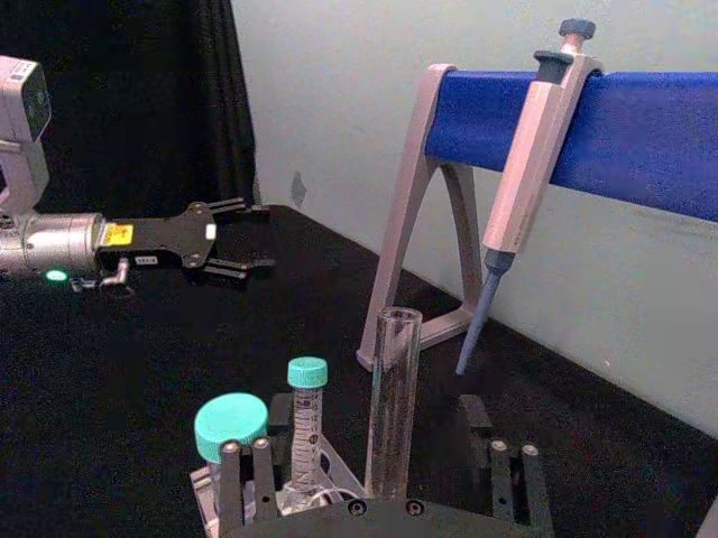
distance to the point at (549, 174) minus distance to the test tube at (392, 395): 3.6in
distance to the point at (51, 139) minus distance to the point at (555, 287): 15.4in
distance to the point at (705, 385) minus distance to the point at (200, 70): -22.1in
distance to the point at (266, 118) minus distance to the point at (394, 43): 14.0in
